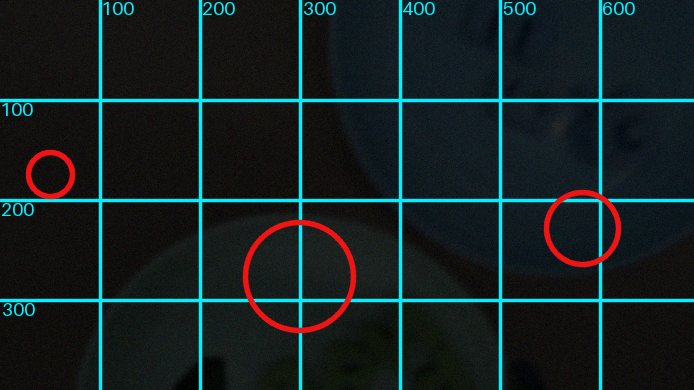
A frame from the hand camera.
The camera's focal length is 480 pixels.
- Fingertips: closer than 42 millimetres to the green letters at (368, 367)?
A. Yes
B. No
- B
